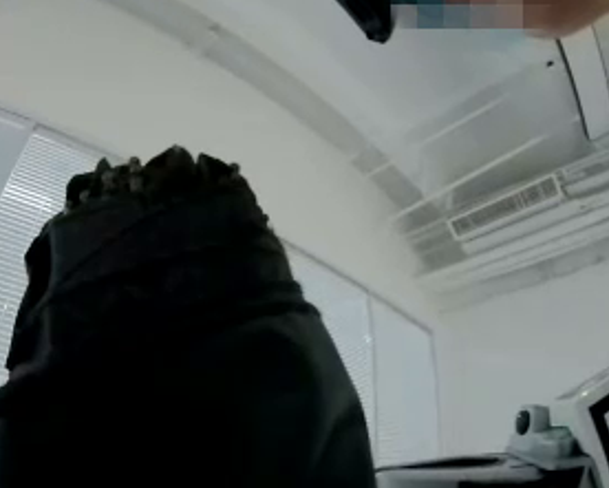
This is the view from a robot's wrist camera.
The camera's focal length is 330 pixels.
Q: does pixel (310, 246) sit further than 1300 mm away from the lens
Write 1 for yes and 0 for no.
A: 1
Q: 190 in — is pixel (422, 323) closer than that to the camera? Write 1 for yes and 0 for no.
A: 1
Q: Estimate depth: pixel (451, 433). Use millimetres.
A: 2728 mm
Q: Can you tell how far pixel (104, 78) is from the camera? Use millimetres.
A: 1505 mm
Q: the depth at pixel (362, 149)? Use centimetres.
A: 292.3 cm
